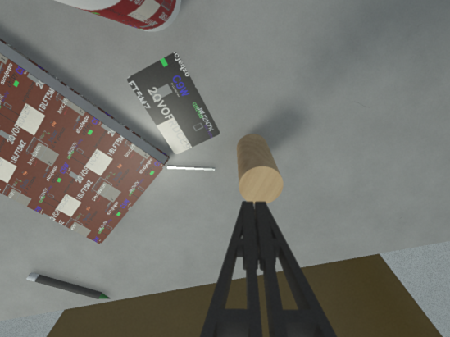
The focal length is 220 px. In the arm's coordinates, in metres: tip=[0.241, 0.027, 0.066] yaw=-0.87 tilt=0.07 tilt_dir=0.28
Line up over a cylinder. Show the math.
Cylinder: at (257, 170)
Where the gripper would land: (242, 135)
Offset right in the image ≈ 0.007 m
Offset up in the image ≈ -0.001 m
Image right, in the arm's axes = (cos(yaw), sin(yaw)) = (cos(-0.87), sin(-0.87)) = (0.645, -0.764)
Image up, in the arm's axes = (-sin(yaw), cos(yaw)) = (0.764, 0.645)
Move = offset right × image right + offset up × image up = 0.007 × (0.645, -0.764) + (-0.001) × (0.764, 0.645) = (0.004, -0.006) m
New position = tip + move = (0.241, 0.027) + (0.004, -0.006) = (0.245, 0.021) m
Length of the move = √(0.004² + (-0.006)²) = 0.007 m
Lined up before the move (within 0.02 m)? 0.007 < 0.02, so yes
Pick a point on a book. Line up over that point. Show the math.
Book: at (55, 144)
Where the gripper would land: (242, 135)
Offset right in the image ≈ -0.175 m
Offset up in the image ≈ -0.004 m
Image right, in the arm's axes = (cos(yaw), sin(yaw)) = (cos(-0.87), sin(-0.87)) = (0.645, -0.764)
Image up, in the arm's axes = (-sin(yaw), cos(yaw)) = (0.764, 0.645)
Move = offset right × image right + offset up × image up = -0.175 × (0.645, -0.764) + (-0.004) × (0.764, 0.645) = (-0.116, 0.131) m
New position = tip + move = (0.241, 0.027) + (-0.116, 0.131) = (0.125, 0.158) m
Length of the move = √((-0.116)² + 0.131²) = 0.175 m
Lined up before the move (within 0.02 m)? 0.175 ≥ 0.02, so no
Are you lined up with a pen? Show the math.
Pen: at (66, 286)
Where the gripper would land: (242, 135)
Offset right in the image ≈ -0.232 m
Offset up in the image ≈ -0.215 m
Image right, in the arm's axes = (cos(yaw), sin(yaw)) = (cos(-0.87), sin(-0.87)) = (0.645, -0.764)
Image up, in the arm's axes = (-sin(yaw), cos(yaw)) = (0.764, 0.645)
Move = offset right × image right + offset up × image up = -0.232 × (0.645, -0.764) + (-0.215) × (0.764, 0.645) = (-0.314, 0.039) m
New position = tip + move = (0.241, 0.027) + (-0.314, 0.039) = (-0.073, 0.066) m
Length of the move = √((-0.314)² + 0.039²) = 0.316 m
Lined up (within 0.02 m)? 0.316 ≥ 0.02, so no
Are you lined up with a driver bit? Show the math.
Driver bit: at (191, 167)
Where the gripper would land: (242, 135)
Offset right in the image ≈ -0.054 m
Offset up in the image ≈ -0.037 m
Image right, in the arm's axes = (cos(yaw), sin(yaw)) = (cos(-0.87), sin(-0.87)) = (0.645, -0.764)
Image up, in the arm's axes = (-sin(yaw), cos(yaw)) = (0.764, 0.645)
Move = offset right × image right + offset up × image up = -0.054 × (0.645, -0.764) + (-0.037) × (0.764, 0.645) = (-0.063, 0.017) m
New position = tip + move = (0.241, 0.027) + (-0.063, 0.017) = (0.178, 0.044) m
Length of the move = √((-0.063)² + 0.017²) = 0.065 m
Lined up (within 0.02 m)? 0.065 ≥ 0.02, so no
